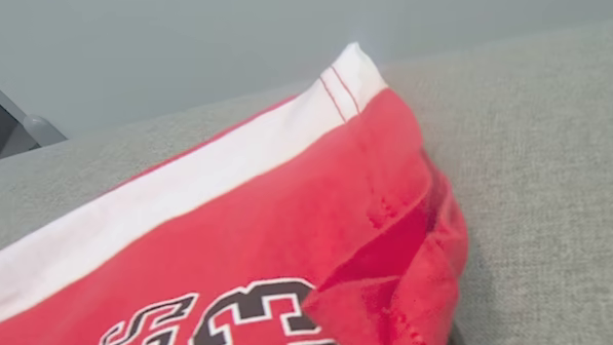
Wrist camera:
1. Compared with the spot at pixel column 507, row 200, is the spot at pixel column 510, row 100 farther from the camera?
Yes.
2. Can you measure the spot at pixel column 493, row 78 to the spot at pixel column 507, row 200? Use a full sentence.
The Euclidean distance from the spot at pixel column 493, row 78 to the spot at pixel column 507, row 200 measures 3.0 inches.
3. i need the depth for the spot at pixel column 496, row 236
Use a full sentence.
Looking through the camera, the spot at pixel column 496, row 236 is about 5.5 inches away.
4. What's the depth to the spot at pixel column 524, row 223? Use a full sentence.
Measured from the camera, the spot at pixel column 524, row 223 is 5.5 inches away.
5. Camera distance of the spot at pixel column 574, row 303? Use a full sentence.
From the lens, the spot at pixel column 574, row 303 is about 4.5 inches away.
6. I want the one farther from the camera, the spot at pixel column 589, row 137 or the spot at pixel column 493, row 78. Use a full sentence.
Checking the spot at pixel column 589, row 137 against the spot at pixel column 493, row 78, the farther from the camera turns out to be the spot at pixel column 493, row 78.
